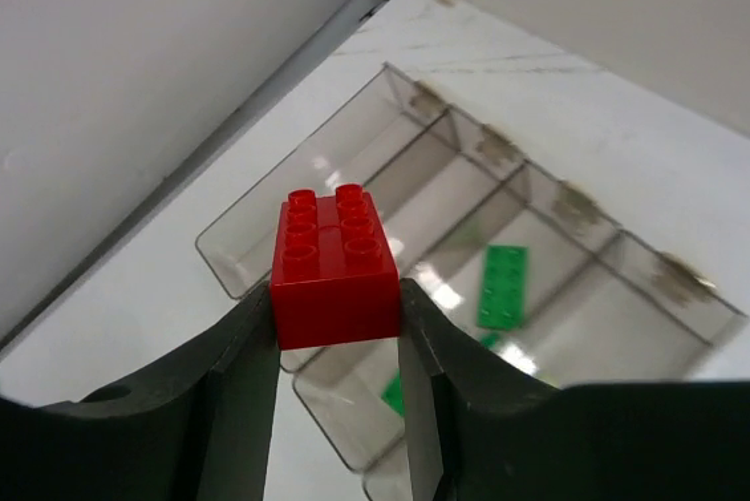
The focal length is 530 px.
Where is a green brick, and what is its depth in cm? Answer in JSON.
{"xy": [506, 262], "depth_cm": 38.9}
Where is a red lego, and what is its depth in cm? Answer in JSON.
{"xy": [335, 275], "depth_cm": 12.7}
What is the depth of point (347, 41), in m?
0.574
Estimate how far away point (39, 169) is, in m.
0.537
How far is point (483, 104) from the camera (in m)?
0.476
